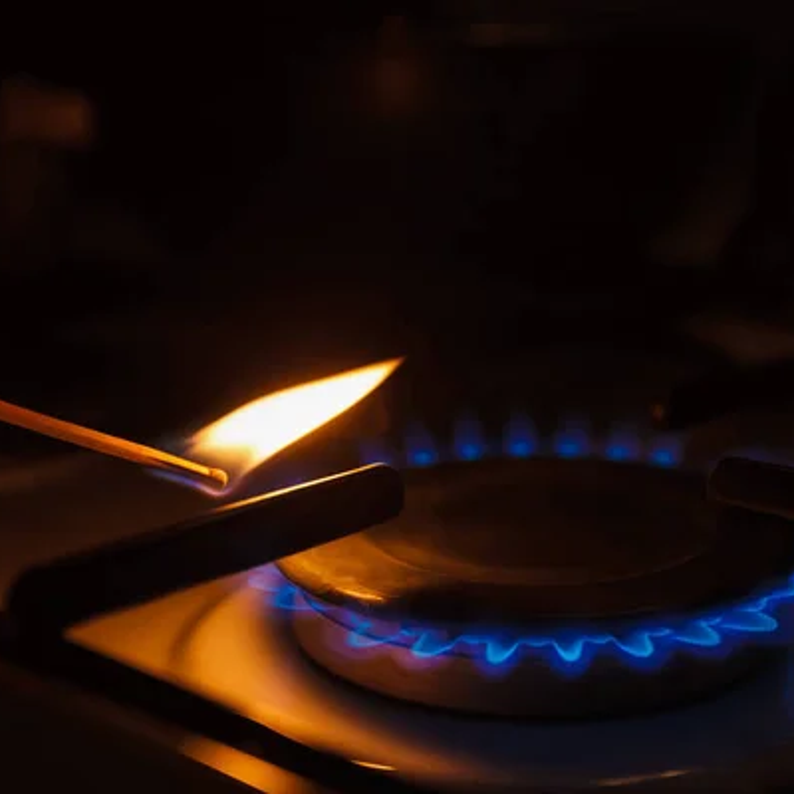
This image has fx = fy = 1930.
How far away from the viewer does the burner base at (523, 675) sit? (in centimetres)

29.5 centimetres

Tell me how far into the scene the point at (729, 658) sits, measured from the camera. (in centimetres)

30.1 centimetres

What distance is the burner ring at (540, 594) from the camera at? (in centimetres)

30.1 centimetres

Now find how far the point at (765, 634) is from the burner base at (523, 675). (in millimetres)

40 millimetres

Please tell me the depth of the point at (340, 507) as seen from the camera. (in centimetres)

31.4 centimetres

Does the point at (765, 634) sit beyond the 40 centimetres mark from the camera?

no

